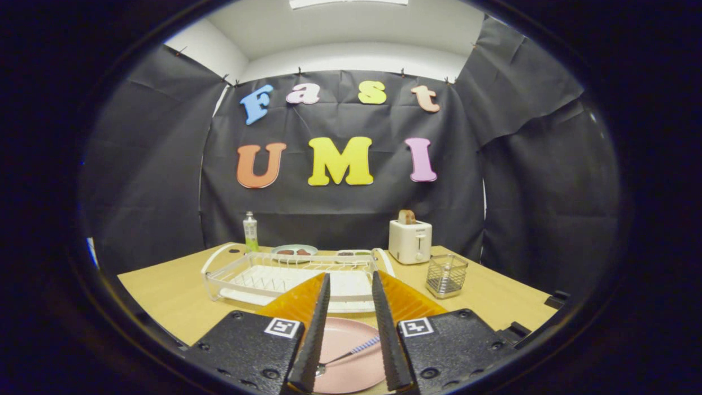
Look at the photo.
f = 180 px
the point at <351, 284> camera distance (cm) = 42.3
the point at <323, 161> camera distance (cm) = 94.9
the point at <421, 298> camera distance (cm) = 8.9
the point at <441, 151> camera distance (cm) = 95.7
